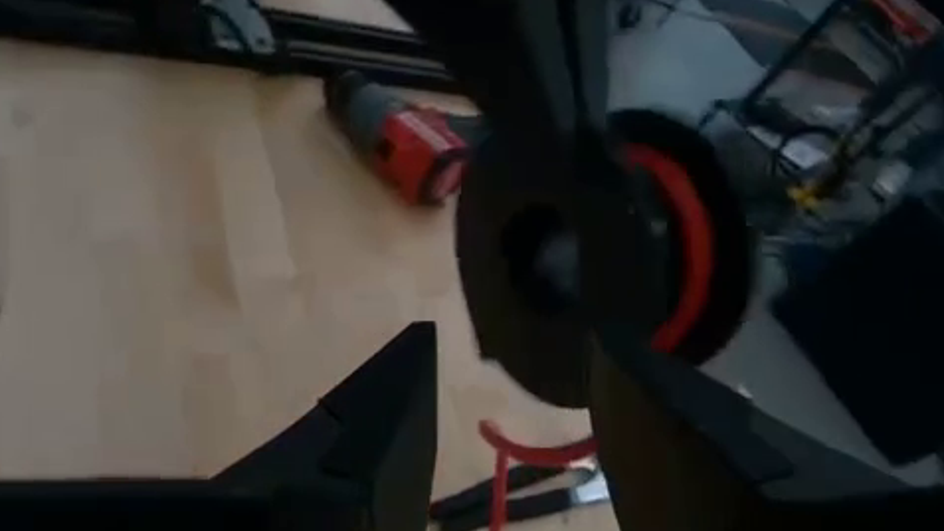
[request] hey, is the drill located at (408, 135) to the right of the gripper right now? (Y/N)
[reply] N
[request] Which is it for the black reel located at (513, 230) to reach the drill located at (408, 135): farther from the camera, or closer to it?
[reply] farther
